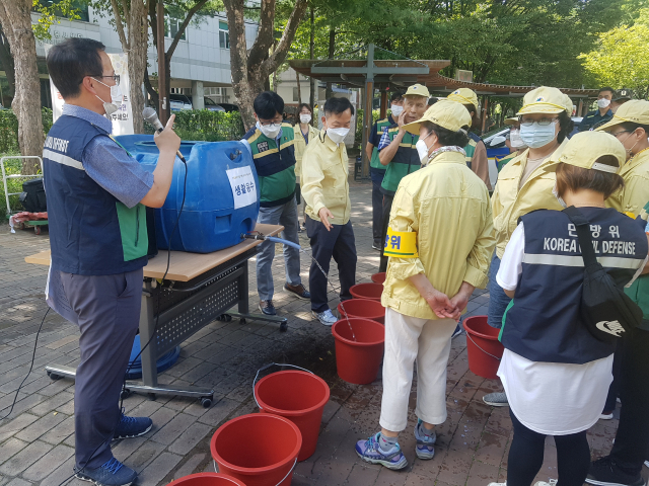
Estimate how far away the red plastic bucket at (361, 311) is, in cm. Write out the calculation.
Edges: (337, 306), (384, 313)
True size ≈ 39.8 cm
Apparent size = √((384 - 337)² + (313 - 306)²) = 48 px
Focal length ≈ 450 px
Distance from the camera = focal length × true size / apparent size = 450 × 39.8 / 48 = 373.1 cm
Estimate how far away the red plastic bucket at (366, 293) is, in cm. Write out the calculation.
Edges: (350, 288), (382, 292)
True size ≈ 29.2 cm
Apparent size = √((382 - 350)² + (292 - 288)²) = 32 px
Distance from the camera = focal length × true size / apparent size = 450 × 29.2 / 32 = 410.6 cm
